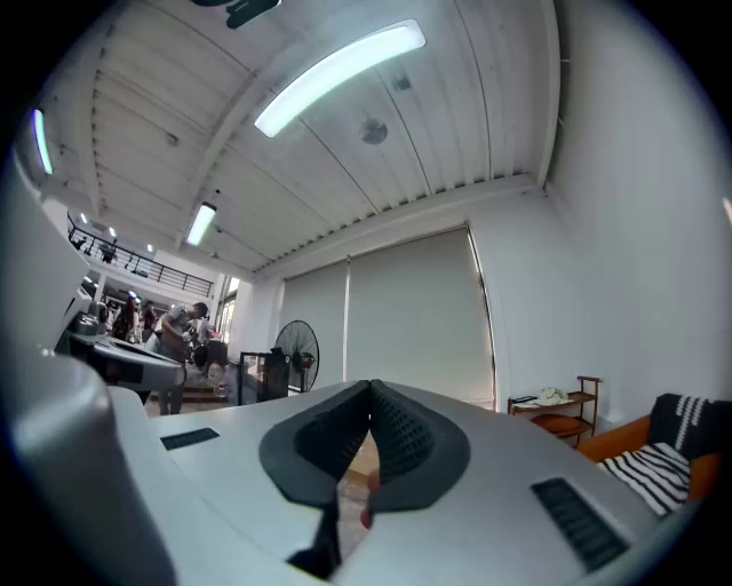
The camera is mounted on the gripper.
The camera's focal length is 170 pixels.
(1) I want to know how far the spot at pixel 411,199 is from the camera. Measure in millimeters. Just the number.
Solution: 2241
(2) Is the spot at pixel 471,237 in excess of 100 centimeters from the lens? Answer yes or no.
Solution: Yes
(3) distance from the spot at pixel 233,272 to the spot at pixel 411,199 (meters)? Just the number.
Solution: 4.589
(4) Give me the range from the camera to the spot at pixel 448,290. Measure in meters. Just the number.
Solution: 1.965
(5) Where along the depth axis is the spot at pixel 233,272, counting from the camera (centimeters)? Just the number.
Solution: 392.4
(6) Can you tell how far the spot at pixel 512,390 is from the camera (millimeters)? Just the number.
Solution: 1157
